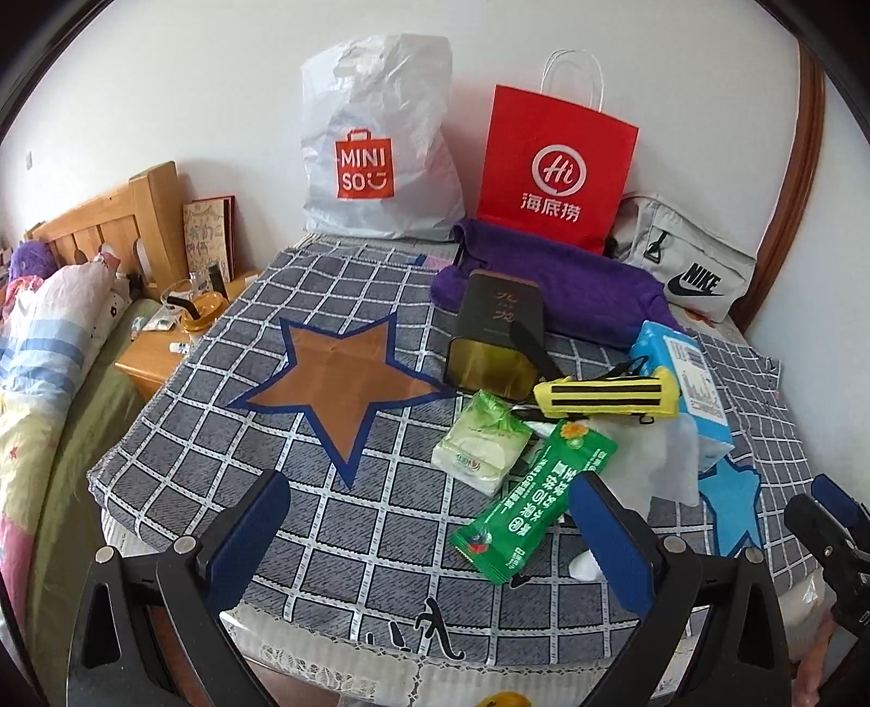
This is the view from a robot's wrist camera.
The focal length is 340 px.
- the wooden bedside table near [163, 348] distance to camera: 0.520 m
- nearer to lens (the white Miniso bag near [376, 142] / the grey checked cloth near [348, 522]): The grey checked cloth
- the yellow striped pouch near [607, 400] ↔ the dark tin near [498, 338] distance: 0.100 m
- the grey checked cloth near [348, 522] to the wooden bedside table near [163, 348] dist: 0.597 m
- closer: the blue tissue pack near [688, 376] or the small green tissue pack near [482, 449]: The small green tissue pack
